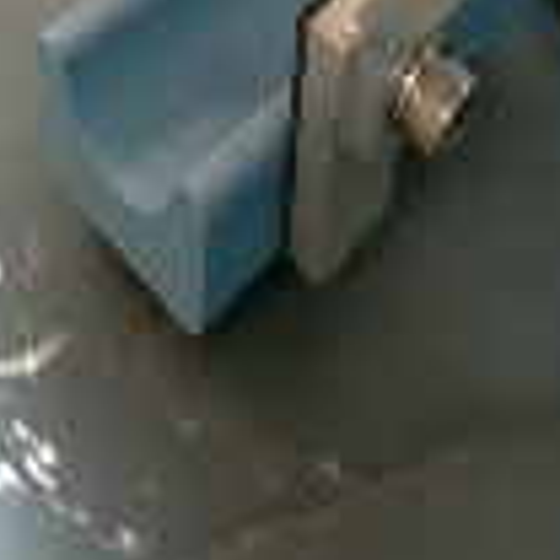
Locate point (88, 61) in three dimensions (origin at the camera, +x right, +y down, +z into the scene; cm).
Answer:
(-3.2, -2.7, 13.8)

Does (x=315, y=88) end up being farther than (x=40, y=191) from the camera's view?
No

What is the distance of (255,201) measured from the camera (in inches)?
5.12

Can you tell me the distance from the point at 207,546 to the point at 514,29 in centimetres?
11.4

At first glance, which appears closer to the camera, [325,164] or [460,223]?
[325,164]

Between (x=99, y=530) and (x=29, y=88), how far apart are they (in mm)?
73

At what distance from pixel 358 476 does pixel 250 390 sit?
20 millimetres

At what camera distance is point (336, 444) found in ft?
0.453

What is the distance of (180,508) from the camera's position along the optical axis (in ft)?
0.422

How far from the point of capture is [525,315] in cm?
15.6

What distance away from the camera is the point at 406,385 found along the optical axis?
145mm

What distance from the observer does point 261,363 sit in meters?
0.143

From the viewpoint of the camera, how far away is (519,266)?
0.529ft

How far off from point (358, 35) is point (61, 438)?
2.56 inches

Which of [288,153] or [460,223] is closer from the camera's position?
[288,153]

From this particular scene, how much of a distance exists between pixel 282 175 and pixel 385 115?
20mm

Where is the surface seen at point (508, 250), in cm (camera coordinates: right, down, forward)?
(4.2, -0.4, 16.2)

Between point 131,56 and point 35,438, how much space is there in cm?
5.1

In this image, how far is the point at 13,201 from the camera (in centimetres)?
15.1

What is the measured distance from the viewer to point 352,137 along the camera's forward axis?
0.120 m

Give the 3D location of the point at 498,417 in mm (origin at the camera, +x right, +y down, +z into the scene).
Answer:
(36, 17, 145)
